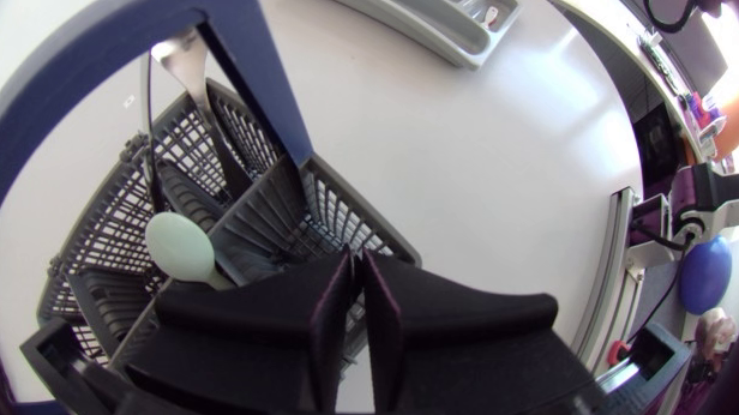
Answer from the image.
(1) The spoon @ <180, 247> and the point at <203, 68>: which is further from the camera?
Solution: The point at <203, 68>
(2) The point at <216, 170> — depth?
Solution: 0.174 meters
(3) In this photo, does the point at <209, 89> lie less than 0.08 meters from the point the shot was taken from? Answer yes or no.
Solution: No
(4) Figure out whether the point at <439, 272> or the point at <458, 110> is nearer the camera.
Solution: The point at <439, 272>
